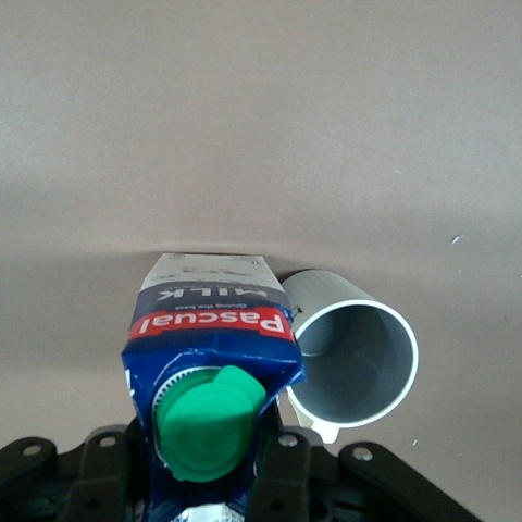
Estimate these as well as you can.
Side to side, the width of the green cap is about 30 mm.
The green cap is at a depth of 122 mm.
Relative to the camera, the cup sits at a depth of 319 mm.
